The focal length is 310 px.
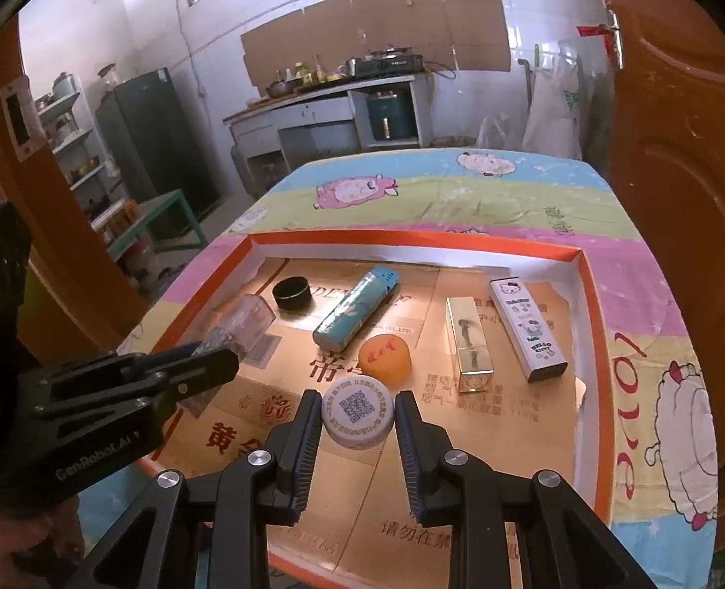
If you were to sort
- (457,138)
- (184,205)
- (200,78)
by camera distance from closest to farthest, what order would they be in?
(184,205), (457,138), (200,78)

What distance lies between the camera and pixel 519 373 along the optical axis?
0.512ft

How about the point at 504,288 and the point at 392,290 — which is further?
the point at 392,290

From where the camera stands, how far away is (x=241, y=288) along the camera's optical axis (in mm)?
279

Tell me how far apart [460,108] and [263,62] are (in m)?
1.45

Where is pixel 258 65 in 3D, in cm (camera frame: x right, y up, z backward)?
(-76.4, 173.3, -172.8)

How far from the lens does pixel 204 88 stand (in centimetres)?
194.9

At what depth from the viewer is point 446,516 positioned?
0.188 ft

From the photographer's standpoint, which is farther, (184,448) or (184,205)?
(184,205)

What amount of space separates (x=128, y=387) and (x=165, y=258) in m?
2.15

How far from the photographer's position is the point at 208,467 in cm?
15.1

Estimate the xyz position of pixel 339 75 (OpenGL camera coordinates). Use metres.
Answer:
(-0.146, 1.427, -1.624)

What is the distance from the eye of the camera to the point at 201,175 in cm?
239.1

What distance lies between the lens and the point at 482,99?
1.47 metres

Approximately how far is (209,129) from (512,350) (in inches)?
116.30

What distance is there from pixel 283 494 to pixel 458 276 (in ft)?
0.66

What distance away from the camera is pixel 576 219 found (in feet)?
0.87

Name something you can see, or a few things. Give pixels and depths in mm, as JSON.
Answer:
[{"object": "gold case", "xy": [469, 348], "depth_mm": 155}, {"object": "white cartoon box", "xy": [528, 328], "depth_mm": 165}, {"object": "QR code", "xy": [357, 411], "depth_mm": 113}]
